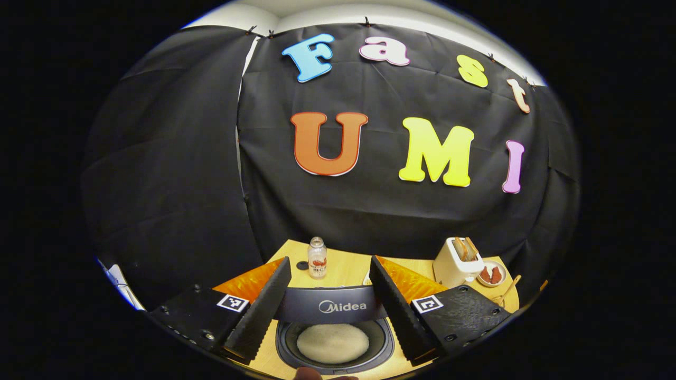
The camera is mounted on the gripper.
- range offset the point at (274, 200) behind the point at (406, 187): 4.7 in
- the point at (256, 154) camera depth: 26.6 in
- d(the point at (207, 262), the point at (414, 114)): 44.9 in
